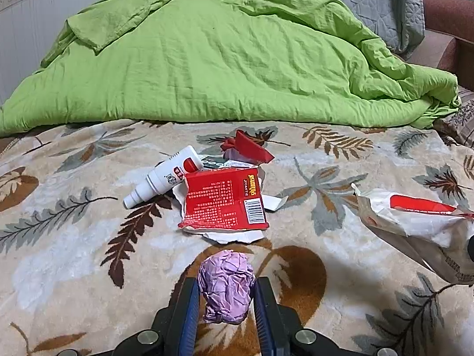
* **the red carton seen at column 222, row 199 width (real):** 0.08 metres
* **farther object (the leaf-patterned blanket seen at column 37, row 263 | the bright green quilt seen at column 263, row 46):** The bright green quilt
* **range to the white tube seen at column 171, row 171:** 0.28 metres
